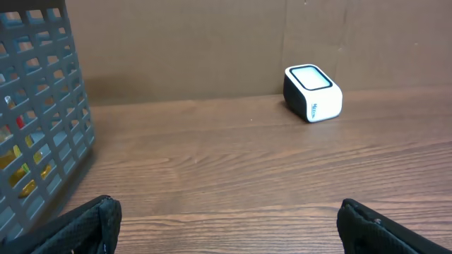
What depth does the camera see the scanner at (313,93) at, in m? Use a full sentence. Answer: The scanner at (313,93) lies at roughly 0.464 m from the camera.
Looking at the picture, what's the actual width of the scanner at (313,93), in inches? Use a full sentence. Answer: The width across the scanner at (313,93) works out to 4.7 in.
